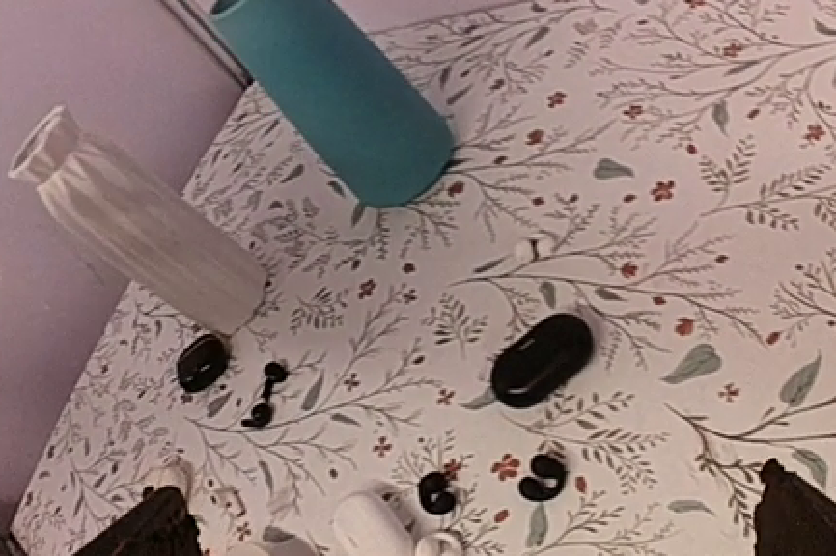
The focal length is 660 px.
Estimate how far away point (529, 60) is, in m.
0.58
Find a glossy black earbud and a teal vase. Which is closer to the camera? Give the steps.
Glossy black earbud: at (549, 481), depth: about 33.3 cm
Teal vase: at (334, 85), depth: about 46.0 cm
Compare the depths: 33.3 < 46.0
Closer: glossy black earbud
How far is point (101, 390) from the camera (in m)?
0.62
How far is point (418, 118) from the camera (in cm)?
51.2
